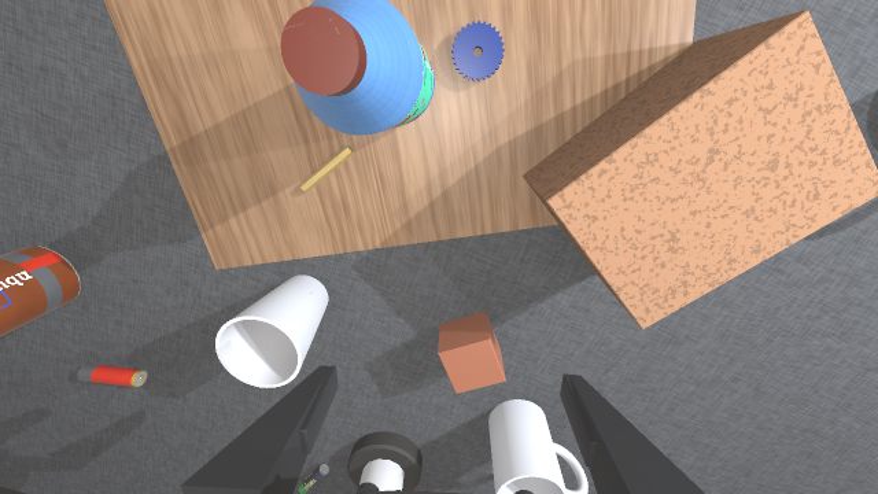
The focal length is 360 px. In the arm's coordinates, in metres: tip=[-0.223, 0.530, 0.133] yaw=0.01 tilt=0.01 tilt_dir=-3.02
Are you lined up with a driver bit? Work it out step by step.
Driver bit: at (327, 169)
Where the gripper would land: (454, 221)
Error right in the image ~ -0.112 m
Error up in the image ~ 0.047 m
Image right, in the arm's axes = (cos(yaw), sin(yaw)) = (cos(0.01), sin(0.01)) = (1.000, 0.010)
Image up, in the arm's axes = (-sin(yaw), cos(yaw)) = (-0.010, 1.000)
Move = error right * image right + error up * image up = -0.112 * (1.000, 0.010) + 0.047 * (-0.010, 1.000) = (-0.112, 0.046) m
New position = tip + move = (-0.223, 0.530) + (-0.112, 0.046) = (-0.335, 0.576) m
Distance to move = sqrt((-0.112)**2 + 0.046**2) = 0.121 m
Lined up (within 0.02 m)? 0.121 >= 0.02, so no
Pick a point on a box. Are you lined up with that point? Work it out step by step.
Box: at (709, 166)
Where the gripper would land: (454, 221)
Error right in the image ~ 0.152 m
Error up in the image ~ 0.067 m
Image right, in the arm's axes = (cos(yaw), sin(yaw)) = (cos(0.01), sin(0.01)) = (1.000, 0.010)
Image up, in the arm's axes = (-sin(yaw), cos(yaw)) = (-0.010, 1.000)
Move = error right * image right + error up * image up = 0.152 * (1.000, 0.010) + 0.067 * (-0.010, 1.000) = (0.151, 0.069) m
New position = tip + move = (-0.223, 0.530) + (0.151, 0.069) = (-0.072, 0.599) m
Distance to move = sqrt(0.151**2 + 0.069**2) = 0.166 m
Lined up (within 0.02 m)? 0.166 >= 0.02, so no
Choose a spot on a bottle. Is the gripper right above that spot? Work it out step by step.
Bottle: at (342, 65)
Where the gripper would land: (454, 221)
Error right in the image ~ -0.044 m
Error up in the image ~ 0.112 m
Image right, in the arm's axes = (cos(yaw), sin(yaw)) = (cos(0.01), sin(0.01)) = (1.000, 0.010)
Image up, in the arm's axes = (-sin(yaw), cos(yaw)) = (-0.010, 1.000)
Move = error right * image right + error up * image up = -0.044 * (1.000, 0.010) + 0.112 * (-0.010, 1.000) = (-0.045, 0.112) m
New position = tip + move = (-0.223, 0.530) + (-0.045, 0.112) = (-0.268, 0.642) m
Distance to move = sqrt((-0.045)**2 + 0.112**2) = 0.121 m
Lined up (within 0.02 m)? 0.121 >= 0.02, so no
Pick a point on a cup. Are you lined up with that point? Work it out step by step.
Cup: at (268, 345)
Where the gripper would land: (454, 221)
Error right in the image ~ -0.166 m
Error up in the image ~ -0.106 m
Image right, in the arm's axes = (cos(yaw), sin(yaw)) = (cos(0.01), sin(0.01)) = (1.000, 0.010)
Image up, in the arm's axes = (-sin(yaw), cos(yaw)) = (-0.010, 1.000)
Move = error right * image right + error up * image up = -0.166 * (1.000, 0.010) + (-0.106) * (-0.010, 1.000) = (-0.165, -0.108) m
New position = tip + move = (-0.223, 0.530) + (-0.165, -0.108) = (-0.388, 0.422) m
Distance to move = sqrt((-0.165)**2 + (-0.108)**2) = 0.197 m
Lined up (within 0.02 m)? 0.197 >= 0.02, so no
